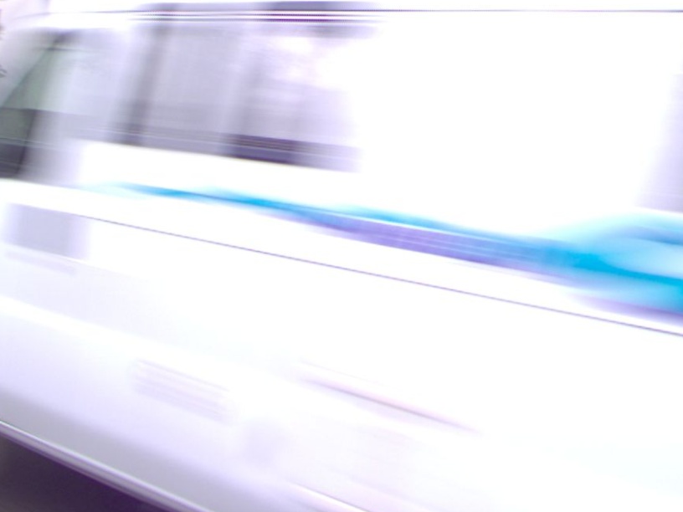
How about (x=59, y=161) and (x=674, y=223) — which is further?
(x=59, y=161)

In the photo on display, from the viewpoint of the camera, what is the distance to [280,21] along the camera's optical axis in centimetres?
270

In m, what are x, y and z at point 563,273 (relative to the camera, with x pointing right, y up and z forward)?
(0.56, -0.04, 2.06)

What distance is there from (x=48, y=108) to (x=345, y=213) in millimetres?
1587

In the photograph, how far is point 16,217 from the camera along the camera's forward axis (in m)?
3.37

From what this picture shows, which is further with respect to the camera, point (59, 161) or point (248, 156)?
point (59, 161)

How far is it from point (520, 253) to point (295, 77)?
3.34ft

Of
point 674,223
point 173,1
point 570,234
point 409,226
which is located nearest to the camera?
point 674,223

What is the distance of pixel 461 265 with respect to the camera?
2211mm

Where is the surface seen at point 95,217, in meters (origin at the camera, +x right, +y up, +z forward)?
(-0.89, 0.14, 3.08)

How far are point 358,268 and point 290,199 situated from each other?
1.12 feet

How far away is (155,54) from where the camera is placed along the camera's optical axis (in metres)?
3.10

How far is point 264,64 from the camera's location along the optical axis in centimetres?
282

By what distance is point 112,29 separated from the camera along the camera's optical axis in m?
3.22

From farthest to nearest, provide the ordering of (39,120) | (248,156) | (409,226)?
1. (39,120)
2. (248,156)
3. (409,226)

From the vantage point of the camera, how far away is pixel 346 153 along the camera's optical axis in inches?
94.9

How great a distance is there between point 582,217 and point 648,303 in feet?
0.90

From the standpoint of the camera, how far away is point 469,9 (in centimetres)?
234

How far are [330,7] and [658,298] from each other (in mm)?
1377

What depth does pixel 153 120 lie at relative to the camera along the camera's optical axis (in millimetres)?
3059

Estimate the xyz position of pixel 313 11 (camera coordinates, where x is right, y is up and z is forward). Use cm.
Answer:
(-9, 77, 266)

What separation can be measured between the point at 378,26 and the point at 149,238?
42.3 inches

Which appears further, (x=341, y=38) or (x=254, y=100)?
(x=254, y=100)
